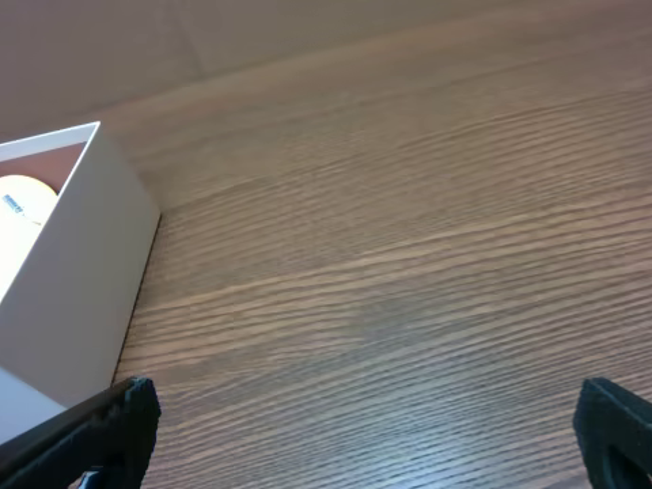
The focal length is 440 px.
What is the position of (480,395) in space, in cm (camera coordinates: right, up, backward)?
(8.0, -7.8, -22.1)

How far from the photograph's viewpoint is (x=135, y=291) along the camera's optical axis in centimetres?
33.0

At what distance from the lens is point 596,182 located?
0.992 ft

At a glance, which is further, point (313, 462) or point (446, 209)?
point (446, 209)

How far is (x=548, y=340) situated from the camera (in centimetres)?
23.2

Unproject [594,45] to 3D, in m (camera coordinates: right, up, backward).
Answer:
(0.279, 0.207, -0.433)

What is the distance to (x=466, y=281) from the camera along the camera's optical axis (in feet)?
0.891

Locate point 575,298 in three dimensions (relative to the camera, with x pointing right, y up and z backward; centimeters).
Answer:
(14.5, -3.1, -24.5)

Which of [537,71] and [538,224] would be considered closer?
[538,224]

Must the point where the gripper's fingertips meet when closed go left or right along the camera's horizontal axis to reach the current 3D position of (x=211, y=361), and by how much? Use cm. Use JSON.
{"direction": "left", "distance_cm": 7.7}

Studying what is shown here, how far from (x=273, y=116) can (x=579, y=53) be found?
322 mm

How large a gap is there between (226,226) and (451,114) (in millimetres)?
228

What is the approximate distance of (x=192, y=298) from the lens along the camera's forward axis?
31.8 centimetres

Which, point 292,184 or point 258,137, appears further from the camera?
point 258,137

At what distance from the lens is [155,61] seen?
0.570m

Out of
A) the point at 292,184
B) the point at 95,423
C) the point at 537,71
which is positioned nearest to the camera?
the point at 95,423

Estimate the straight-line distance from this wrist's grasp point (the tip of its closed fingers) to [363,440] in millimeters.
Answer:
143

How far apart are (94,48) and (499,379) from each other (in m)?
0.582

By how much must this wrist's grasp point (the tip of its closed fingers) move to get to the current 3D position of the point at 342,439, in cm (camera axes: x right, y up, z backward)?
(0.2, -6.5, -12.9)

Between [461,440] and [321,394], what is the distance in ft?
0.254

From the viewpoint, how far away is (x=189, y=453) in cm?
24.0

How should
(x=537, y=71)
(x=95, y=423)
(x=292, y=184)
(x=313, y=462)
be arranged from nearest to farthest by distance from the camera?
1. (x=95, y=423)
2. (x=313, y=462)
3. (x=292, y=184)
4. (x=537, y=71)

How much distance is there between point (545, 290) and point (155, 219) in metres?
0.308

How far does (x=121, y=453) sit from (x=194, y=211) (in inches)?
12.56

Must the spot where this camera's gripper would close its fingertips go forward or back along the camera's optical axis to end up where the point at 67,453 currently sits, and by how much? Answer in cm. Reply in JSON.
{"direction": "back", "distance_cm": 2.2}

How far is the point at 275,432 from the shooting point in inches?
9.29

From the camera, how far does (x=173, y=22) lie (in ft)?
1.772
